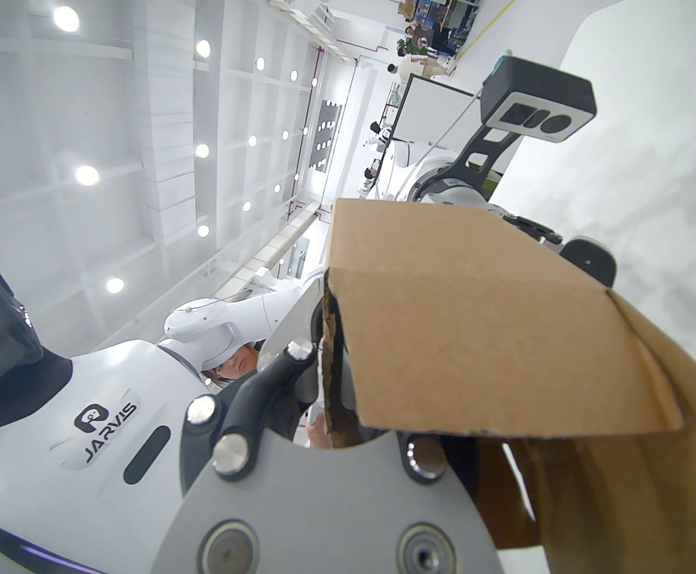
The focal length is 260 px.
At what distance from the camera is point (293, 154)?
6.510 meters

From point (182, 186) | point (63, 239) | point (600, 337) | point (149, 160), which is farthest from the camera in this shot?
point (182, 186)

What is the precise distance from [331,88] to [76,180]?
201.95 inches

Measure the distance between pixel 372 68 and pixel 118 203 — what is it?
17.163 ft

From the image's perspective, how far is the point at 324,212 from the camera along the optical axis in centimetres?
646.8

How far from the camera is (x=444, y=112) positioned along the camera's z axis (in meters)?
1.283

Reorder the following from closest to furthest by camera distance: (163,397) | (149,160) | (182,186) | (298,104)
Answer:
(163,397)
(149,160)
(182,186)
(298,104)

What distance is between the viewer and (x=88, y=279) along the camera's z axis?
353.5 cm

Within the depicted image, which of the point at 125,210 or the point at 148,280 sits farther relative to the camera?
the point at 148,280

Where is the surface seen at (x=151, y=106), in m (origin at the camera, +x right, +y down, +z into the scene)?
(-2.731, -2.365, 3.453)

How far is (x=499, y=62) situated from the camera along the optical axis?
0.159 m

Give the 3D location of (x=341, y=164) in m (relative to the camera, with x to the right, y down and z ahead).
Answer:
(-0.060, -2.576, 6.092)

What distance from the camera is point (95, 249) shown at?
3.588 meters

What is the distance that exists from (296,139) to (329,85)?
1419 millimetres

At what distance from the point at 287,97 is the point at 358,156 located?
79.59 inches

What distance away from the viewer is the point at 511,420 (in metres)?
0.050

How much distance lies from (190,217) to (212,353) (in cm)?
510.1

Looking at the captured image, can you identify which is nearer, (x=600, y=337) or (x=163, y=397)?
(x=600, y=337)

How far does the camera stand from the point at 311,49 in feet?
18.307

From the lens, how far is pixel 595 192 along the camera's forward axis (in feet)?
0.852

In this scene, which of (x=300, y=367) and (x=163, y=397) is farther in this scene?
(x=163, y=397)

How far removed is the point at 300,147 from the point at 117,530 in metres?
7.343

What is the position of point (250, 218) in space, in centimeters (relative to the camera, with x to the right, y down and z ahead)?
(-224.3, -132.7, 619.7)
